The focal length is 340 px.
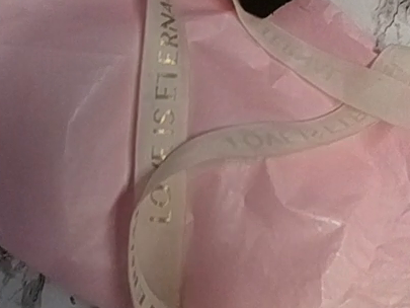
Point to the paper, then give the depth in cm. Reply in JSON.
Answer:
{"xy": [23, 113], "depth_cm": 13.9}

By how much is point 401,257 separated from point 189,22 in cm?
15.9

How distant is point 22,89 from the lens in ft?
0.452

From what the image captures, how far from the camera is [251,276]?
0.143m

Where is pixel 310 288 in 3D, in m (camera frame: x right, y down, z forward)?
(0.046, 0.058, 0.136)

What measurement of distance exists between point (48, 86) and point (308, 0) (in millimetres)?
153

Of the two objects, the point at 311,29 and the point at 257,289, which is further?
the point at 311,29

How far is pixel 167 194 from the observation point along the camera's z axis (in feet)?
0.477

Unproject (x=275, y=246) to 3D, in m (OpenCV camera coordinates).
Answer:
(0.031, 0.040, 0.144)

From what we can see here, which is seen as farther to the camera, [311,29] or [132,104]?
[311,29]

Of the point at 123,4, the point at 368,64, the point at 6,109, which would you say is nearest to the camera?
the point at 6,109

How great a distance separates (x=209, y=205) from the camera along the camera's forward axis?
15.0cm

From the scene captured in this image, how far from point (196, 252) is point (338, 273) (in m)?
0.065

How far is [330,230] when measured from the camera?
0.470 ft

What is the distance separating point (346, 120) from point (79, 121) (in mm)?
131

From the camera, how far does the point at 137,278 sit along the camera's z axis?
13.8 cm

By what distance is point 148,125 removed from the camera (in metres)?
0.145

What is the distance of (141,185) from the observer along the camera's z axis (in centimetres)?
14.6
